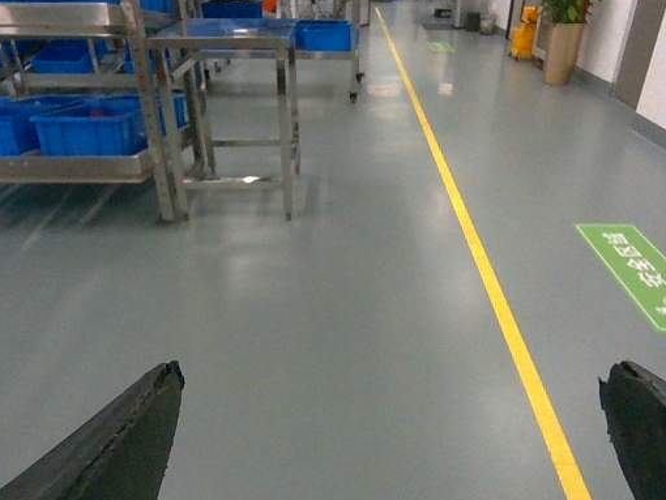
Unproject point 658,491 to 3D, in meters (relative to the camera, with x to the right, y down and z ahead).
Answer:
(0.054, 0.040, 0.084)

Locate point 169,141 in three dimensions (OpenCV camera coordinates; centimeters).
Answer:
(-68.5, -45.3, 220.8)

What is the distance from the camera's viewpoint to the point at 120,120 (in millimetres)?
2040

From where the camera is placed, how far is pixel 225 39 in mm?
1984

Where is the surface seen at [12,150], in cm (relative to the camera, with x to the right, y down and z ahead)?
(-128.2, -39.7, 211.4)

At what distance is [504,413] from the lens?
4.536 feet

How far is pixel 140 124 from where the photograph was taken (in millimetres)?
2229

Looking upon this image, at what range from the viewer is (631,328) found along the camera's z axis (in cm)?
169.9

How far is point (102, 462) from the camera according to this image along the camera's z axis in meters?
0.072

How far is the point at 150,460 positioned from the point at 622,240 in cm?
248.5

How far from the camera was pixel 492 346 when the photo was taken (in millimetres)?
1620

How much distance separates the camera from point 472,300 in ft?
6.021

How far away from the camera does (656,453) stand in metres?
0.084

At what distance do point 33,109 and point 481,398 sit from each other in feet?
7.639

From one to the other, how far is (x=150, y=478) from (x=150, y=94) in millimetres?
2196

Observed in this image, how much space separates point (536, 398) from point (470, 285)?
0.569 m
